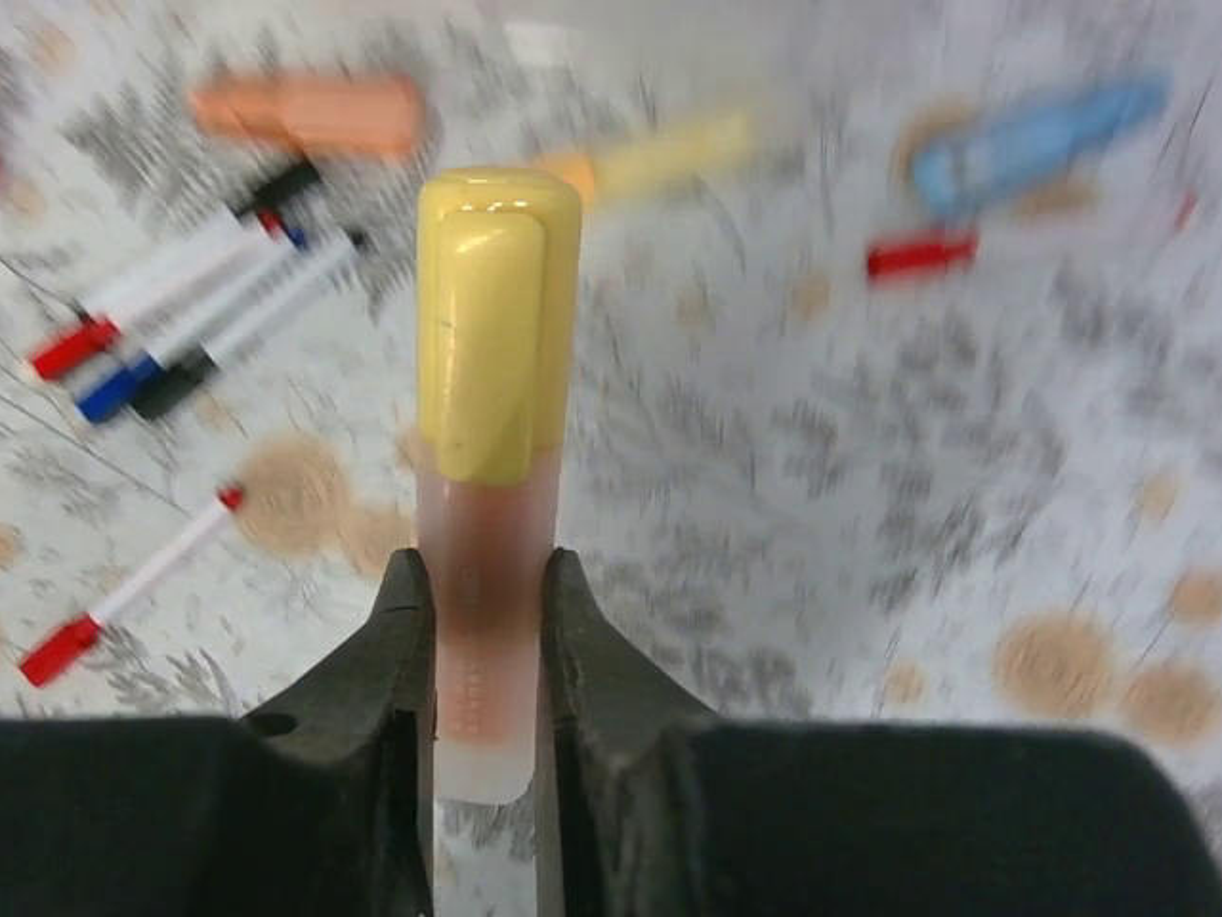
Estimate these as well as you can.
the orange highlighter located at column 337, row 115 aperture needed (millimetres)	28
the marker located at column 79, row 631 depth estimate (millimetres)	305
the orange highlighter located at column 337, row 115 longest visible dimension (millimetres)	84
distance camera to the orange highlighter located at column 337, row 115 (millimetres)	290
